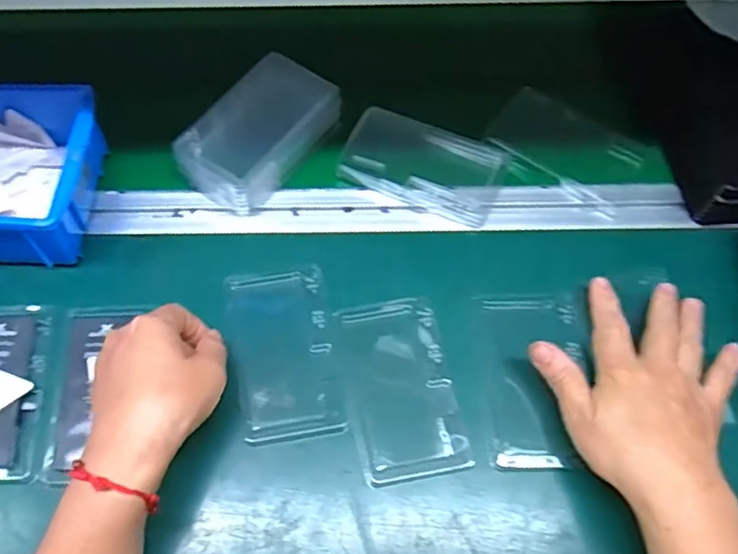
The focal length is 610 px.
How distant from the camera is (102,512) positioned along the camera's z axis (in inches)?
12.07

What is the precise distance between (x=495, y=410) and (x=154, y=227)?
30.0 cm

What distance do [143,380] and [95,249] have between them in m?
0.174

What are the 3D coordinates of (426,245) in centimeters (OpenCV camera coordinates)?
(4.4, -2.4, 49.7)

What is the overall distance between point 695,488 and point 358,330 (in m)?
0.227

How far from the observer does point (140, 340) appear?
35.5cm

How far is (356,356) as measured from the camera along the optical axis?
1.439 ft

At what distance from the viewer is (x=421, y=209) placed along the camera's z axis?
20.33 inches

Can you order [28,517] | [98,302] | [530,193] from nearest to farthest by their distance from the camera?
[28,517] → [98,302] → [530,193]

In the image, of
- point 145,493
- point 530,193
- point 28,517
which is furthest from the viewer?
point 530,193

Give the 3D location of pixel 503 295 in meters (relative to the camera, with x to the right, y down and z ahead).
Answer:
(0.100, 0.015, 0.475)

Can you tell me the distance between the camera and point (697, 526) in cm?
35.0

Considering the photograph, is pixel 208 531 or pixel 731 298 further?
pixel 731 298

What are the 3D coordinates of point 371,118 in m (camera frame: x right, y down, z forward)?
(0.000, -0.133, 0.532)

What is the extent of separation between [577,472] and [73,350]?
1.175ft

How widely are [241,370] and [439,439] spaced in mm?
148

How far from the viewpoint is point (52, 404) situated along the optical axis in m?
0.405

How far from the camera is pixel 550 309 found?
0.469 meters

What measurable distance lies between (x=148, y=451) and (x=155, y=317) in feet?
0.287

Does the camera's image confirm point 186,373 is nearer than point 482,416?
Yes

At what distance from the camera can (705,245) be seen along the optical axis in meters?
0.498

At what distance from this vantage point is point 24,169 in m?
0.472

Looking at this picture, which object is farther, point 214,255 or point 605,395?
point 214,255
